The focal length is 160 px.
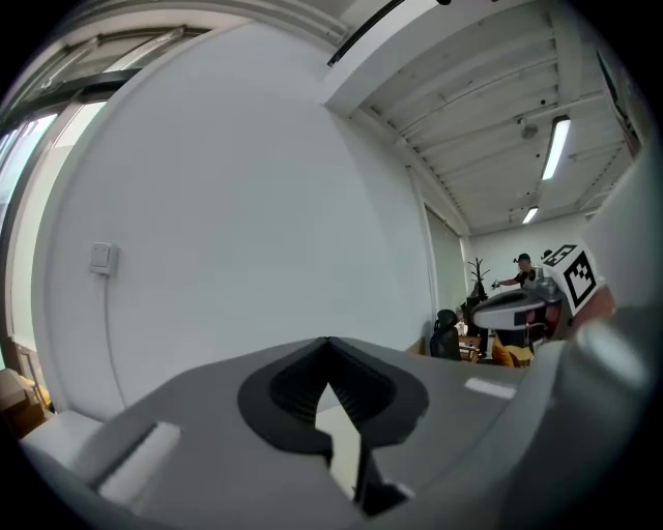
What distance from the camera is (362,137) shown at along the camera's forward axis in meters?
0.994

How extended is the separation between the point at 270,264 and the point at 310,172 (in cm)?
45.8

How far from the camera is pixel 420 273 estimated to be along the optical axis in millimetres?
1177

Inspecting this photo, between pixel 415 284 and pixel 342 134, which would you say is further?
pixel 415 284

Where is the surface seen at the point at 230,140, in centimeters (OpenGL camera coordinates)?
(-39.2, 47.7, -44.8)

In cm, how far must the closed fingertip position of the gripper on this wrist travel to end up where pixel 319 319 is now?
50.0

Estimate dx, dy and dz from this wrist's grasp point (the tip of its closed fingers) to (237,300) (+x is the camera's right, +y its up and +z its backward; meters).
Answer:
(-0.291, -0.060, -0.313)

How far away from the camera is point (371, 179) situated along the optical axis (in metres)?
0.946

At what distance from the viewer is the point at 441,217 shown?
2.476m

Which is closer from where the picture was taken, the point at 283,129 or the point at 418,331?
the point at 283,129

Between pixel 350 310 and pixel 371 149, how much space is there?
1.172m

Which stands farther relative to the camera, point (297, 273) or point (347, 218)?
point (347, 218)

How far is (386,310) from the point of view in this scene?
2.747 ft

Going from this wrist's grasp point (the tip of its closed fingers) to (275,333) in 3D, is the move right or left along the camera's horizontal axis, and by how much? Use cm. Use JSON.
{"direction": "left", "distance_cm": 19.5}

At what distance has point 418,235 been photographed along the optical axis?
1263 millimetres

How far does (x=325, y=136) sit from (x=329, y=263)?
0.745 metres

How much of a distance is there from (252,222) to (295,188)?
9.23 inches

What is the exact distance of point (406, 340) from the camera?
3.073 ft

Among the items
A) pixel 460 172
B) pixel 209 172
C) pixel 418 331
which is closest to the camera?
pixel 209 172

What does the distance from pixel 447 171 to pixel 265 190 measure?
241.6cm

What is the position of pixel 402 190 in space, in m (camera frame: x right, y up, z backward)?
(0.616, 0.631, -1.226)

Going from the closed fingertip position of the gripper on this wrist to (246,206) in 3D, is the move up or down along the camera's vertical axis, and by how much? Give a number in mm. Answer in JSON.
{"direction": "up", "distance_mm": 245}

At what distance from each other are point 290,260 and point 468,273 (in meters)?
5.291

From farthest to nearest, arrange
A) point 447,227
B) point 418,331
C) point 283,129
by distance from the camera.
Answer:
point 447,227 > point 418,331 > point 283,129

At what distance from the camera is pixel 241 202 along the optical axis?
1.526ft

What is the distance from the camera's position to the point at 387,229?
3.153 feet

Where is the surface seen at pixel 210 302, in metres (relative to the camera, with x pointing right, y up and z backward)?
(-0.347, -0.114, -0.376)
